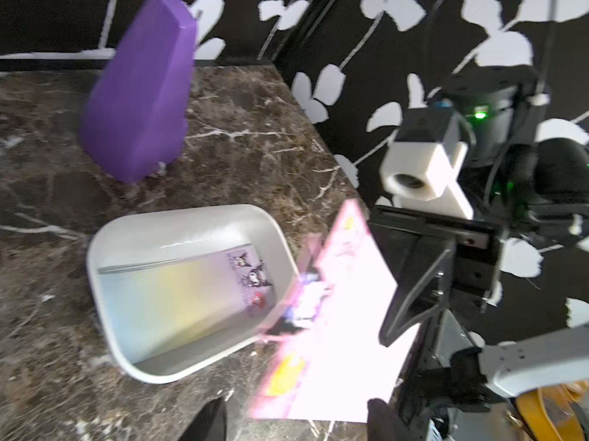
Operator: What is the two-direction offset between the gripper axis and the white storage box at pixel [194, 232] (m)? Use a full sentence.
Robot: In the gripper's own frame, pointing the fingers straight at the white storage box at pixel [194, 232] calls for a shift of 0.123 m left and 0.066 m down.
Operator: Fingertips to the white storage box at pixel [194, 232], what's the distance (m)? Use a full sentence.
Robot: From the fingertips, the distance to the white storage box at pixel [194, 232] comes to 0.316 m.
